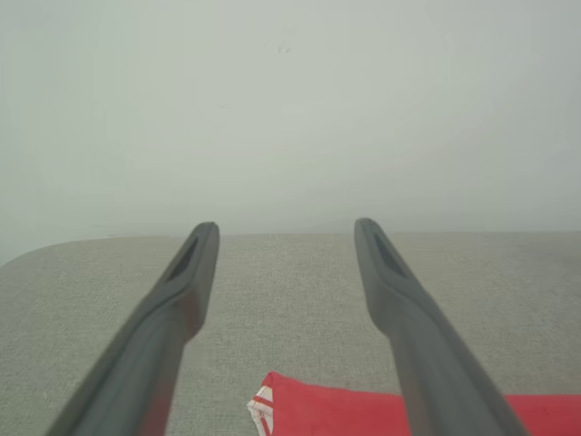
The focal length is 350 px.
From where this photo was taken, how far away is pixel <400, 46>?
Maybe 547 millimetres.

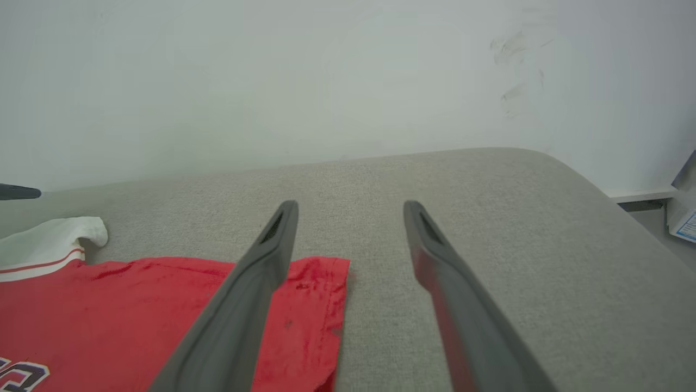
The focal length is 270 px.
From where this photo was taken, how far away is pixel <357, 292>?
Maybe 218 millimetres.

